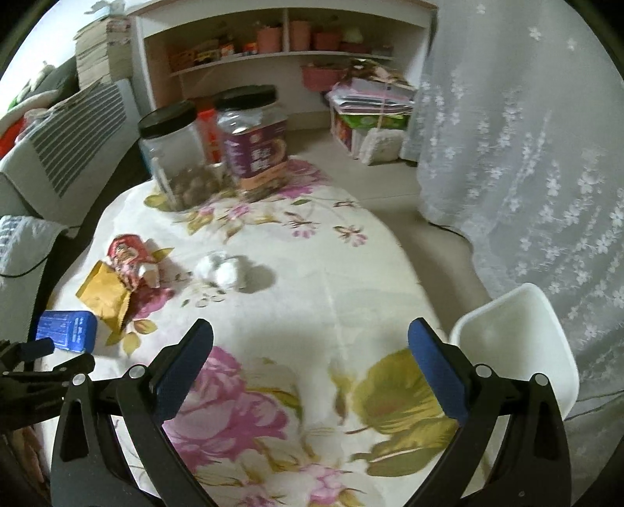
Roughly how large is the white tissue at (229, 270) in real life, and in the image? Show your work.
Actual span ≈ 3.3 cm
Edges: (229, 289), (230, 258)
Span in pixels = √((230 − 229)² + (289 − 258)²) = 31 px
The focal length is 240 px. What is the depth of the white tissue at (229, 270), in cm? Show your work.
Distance = focal length × actual span / span in pixels = 240 × 3.3 / 31 = 25.5 cm
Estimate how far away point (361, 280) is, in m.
0.273
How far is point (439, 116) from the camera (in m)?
0.583
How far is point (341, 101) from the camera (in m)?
0.746
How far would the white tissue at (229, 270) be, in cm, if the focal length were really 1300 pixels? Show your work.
Distance = focal length × actual span / span in pixels = 1300 × 3.3 / 31 = 138.4 cm
